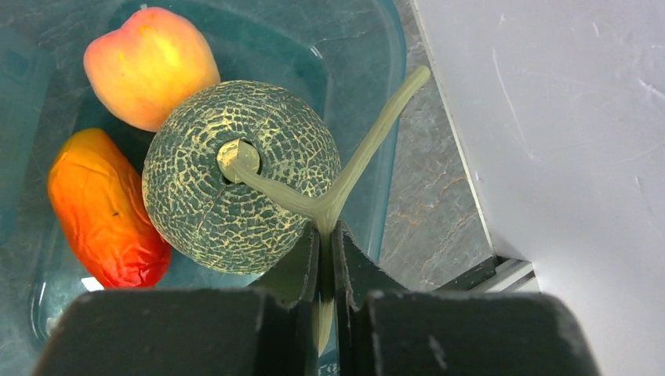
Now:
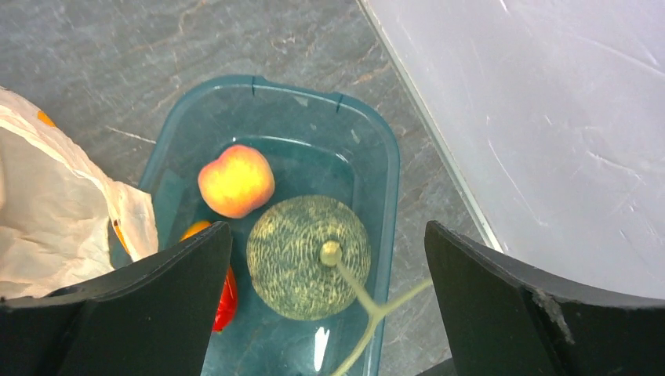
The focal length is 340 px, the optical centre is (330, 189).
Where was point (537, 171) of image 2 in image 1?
[551, 96]
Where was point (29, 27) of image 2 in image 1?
out of view
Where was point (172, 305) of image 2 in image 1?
on the gripper
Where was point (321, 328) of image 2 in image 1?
hidden
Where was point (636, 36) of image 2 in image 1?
out of view
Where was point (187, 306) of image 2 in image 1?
on the gripper
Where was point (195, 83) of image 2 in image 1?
out of view
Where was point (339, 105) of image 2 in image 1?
out of view
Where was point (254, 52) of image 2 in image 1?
out of view
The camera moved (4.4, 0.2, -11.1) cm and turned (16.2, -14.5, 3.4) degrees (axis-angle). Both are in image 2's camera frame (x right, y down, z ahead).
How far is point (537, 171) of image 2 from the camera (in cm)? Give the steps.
Match in image 1: (551, 96)
Lens distortion: small
Without the rotation = (551, 96) rotated by (-16.2, 14.5, -3.4) degrees = (680, 167)
Parallax in x = 680 − 537 = 143 px
Pixels from centre = 680 − 330 = 350 px
Depth = (focal length × move right − pixels from centre × move ahead) / parallax = (340 × 4.4 − 350 × (-11.1)) / 143 = (1496 − (-3885)) / 143 = 5381 / 143 = 37.6 cm
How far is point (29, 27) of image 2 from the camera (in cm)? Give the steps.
Match in image 1: out of view, so can't triangulate
Estimated depth ≈ 45.9 cm
